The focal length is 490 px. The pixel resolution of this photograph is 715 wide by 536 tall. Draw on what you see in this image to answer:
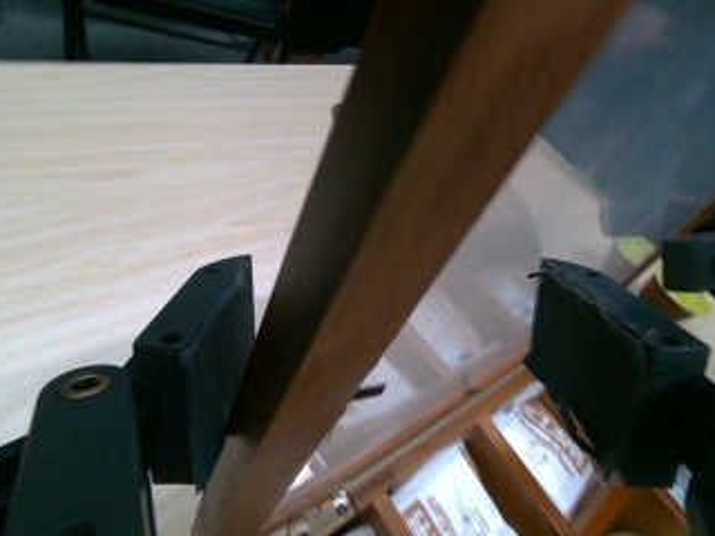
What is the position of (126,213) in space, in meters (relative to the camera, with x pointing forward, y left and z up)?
(0.274, 0.131, 0.031)

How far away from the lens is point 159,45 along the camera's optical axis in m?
1.464

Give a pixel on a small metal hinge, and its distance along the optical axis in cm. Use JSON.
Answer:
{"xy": [329, 512], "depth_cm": 16.5}

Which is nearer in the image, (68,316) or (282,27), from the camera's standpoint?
(68,316)

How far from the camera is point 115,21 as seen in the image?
4.762 feet

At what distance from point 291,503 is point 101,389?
11.9cm

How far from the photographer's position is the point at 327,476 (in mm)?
174

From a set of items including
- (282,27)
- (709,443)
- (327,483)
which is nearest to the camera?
(709,443)

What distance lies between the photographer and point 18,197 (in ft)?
0.832

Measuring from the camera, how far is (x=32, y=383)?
201mm

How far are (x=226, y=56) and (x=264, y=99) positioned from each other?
132.3 cm

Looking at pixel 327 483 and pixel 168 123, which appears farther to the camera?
pixel 168 123

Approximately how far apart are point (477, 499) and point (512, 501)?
0.049 ft

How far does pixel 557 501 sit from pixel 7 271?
273mm

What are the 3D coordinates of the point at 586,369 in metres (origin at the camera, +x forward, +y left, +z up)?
(0.079, -0.038, -0.017)

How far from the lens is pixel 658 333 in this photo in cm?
6.7

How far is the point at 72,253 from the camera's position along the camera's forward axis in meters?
0.245

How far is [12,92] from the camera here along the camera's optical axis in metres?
0.299
